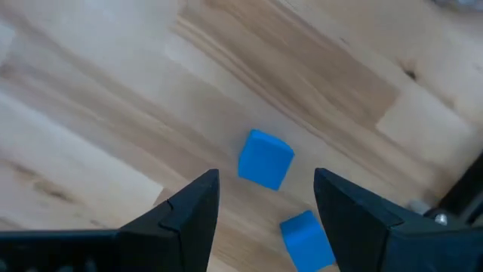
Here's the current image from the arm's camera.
Distance, please: fingertips to the small blue cube block at (x=267, y=154). (Unit: cm) Reply in plain English.
The distance separating the small blue cube block at (x=267, y=154) from the fingertips is 6.1 cm.
